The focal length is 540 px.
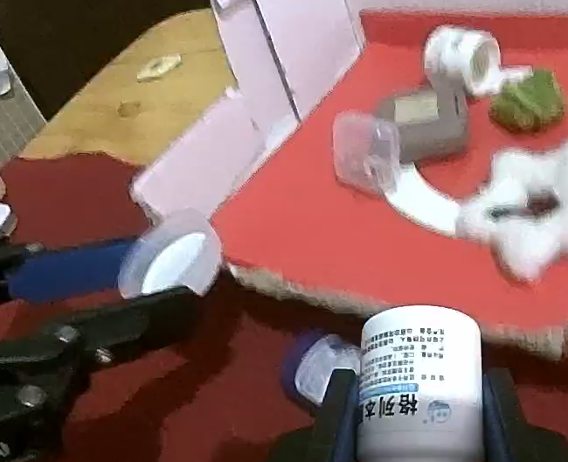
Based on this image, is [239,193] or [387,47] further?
[387,47]

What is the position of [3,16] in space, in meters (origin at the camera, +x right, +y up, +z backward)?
(-0.712, 0.507, -1.117)

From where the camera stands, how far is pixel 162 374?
235 millimetres

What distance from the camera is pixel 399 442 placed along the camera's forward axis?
9.2cm

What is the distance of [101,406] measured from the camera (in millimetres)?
238

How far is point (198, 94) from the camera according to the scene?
433mm

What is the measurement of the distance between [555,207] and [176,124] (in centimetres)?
29.8

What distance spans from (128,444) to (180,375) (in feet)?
0.130

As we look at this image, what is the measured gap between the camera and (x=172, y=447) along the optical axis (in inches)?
8.12

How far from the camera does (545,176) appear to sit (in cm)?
19.9

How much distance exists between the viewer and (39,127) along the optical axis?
1.223 metres

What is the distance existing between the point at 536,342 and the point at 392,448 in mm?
52

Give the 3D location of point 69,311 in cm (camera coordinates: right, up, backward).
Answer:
(-12.7, -4.4, -29.5)

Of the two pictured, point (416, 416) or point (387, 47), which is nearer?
point (416, 416)

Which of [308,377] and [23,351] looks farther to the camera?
[308,377]

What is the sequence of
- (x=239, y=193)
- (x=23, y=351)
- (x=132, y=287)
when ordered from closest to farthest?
(x=23, y=351), (x=132, y=287), (x=239, y=193)

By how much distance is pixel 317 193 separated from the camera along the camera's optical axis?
269 mm

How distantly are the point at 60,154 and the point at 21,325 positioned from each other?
21.2 cm

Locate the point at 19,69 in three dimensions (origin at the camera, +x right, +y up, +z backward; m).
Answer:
(-0.675, 0.389, -1.185)

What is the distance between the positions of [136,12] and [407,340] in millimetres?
1563

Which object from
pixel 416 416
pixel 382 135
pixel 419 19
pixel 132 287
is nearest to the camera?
pixel 416 416

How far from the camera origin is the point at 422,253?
0.707 ft

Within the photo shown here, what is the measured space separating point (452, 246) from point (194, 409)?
0.127 metres
